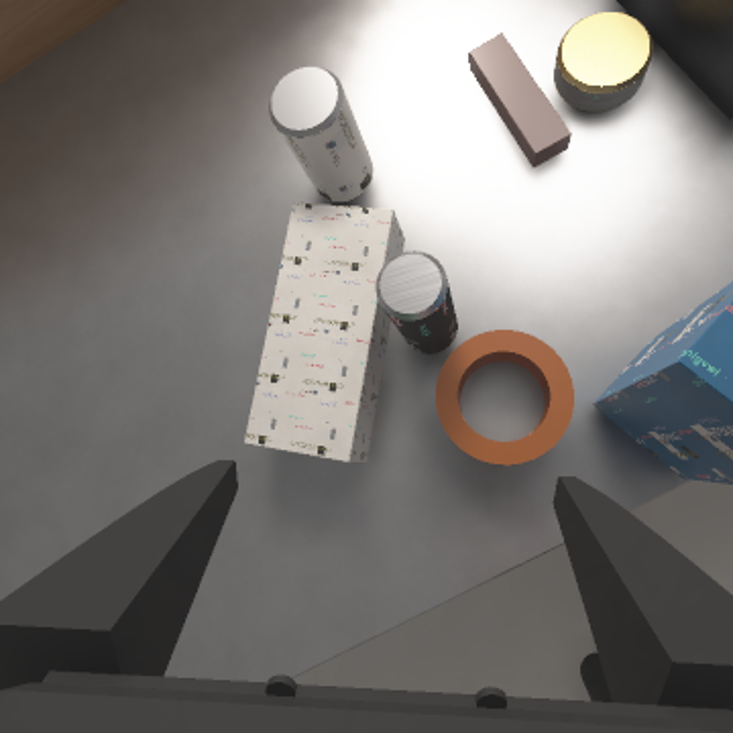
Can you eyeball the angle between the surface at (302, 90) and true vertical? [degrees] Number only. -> 90
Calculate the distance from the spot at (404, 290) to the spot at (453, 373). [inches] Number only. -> 4
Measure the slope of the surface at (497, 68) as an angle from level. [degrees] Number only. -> 0
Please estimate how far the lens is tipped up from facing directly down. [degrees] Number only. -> 16
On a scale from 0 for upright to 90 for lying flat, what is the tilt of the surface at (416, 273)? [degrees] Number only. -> 90
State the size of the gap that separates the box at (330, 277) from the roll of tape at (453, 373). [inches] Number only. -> 2
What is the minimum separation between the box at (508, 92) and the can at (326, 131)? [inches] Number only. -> 5
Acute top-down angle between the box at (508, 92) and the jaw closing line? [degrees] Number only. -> 61
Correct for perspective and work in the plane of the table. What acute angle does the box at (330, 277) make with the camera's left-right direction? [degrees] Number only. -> 80
